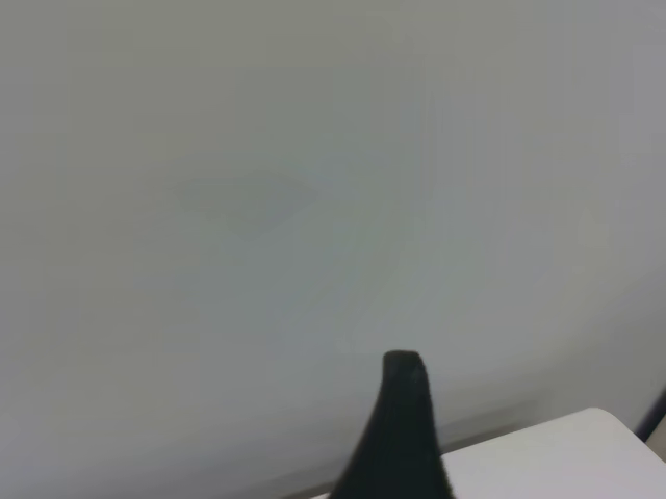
the depth at pixel (186,316)? Answer: 0.477 meters
depth from camera for pixel (3,458) Answer: 0.490 meters
What is the distance between pixel (326,414) and pixel (391,388), measured point to point? Answer: 0.533 meters
Need depth of pixel (571,355) from the camera. Answer: 0.750 meters
Please tell me the depth of pixel (477,344) as seen from the camera. Answer: 0.660 meters
